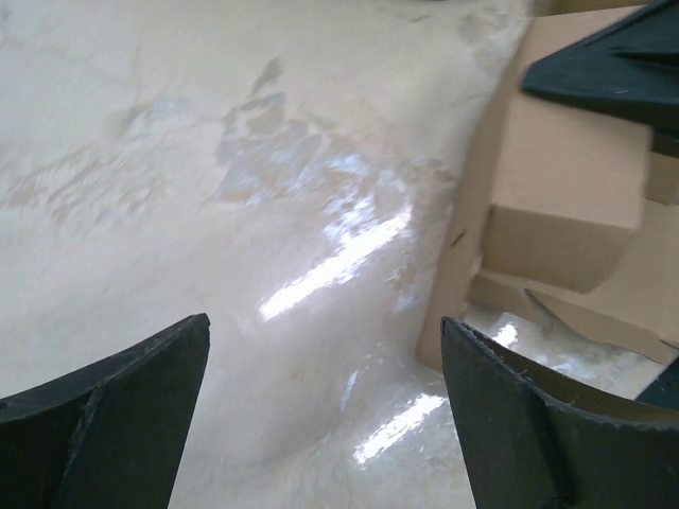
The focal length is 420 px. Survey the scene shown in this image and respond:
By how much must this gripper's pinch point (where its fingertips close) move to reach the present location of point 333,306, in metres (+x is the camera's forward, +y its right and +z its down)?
(0.114, 0.000, 0.007)

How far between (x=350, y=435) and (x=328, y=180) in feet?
0.536

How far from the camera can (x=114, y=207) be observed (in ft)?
0.859

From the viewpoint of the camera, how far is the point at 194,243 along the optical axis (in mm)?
262

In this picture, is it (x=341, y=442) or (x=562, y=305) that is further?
(x=562, y=305)

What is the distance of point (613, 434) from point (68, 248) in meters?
0.288

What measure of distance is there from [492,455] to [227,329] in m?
0.187

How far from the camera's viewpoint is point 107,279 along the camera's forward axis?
0.821ft

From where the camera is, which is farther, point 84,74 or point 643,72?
point 84,74

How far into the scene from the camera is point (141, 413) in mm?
98

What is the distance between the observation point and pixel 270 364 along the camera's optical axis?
0.249m

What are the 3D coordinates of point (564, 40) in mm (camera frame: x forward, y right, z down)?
(192, 103, -102)

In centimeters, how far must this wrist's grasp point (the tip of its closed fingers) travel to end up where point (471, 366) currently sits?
5.5

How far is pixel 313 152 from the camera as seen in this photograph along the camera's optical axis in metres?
0.288

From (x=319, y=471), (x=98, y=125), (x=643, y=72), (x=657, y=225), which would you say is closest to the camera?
(x=643, y=72)

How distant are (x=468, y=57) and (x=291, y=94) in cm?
14.4

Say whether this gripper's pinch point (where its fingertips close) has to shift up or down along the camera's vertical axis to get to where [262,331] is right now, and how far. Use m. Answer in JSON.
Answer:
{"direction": "down", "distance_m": 0.021}

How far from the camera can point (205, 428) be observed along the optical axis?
236 millimetres

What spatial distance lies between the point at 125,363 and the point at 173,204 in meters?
0.189

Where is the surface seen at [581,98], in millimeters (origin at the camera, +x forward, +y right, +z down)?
(178, 103, -70)

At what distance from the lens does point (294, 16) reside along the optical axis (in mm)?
315

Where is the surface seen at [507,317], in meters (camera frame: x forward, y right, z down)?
(0.274, 0.107, 0.040)

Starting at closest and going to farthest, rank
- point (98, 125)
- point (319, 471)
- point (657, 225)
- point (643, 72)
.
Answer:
1. point (643, 72)
2. point (319, 471)
3. point (98, 125)
4. point (657, 225)

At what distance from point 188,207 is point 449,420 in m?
0.213

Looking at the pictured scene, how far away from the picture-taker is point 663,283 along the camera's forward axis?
0.963 ft

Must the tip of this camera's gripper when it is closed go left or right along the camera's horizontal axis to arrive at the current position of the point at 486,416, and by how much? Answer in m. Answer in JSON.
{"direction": "right", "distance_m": 0.043}

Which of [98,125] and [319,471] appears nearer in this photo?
[319,471]
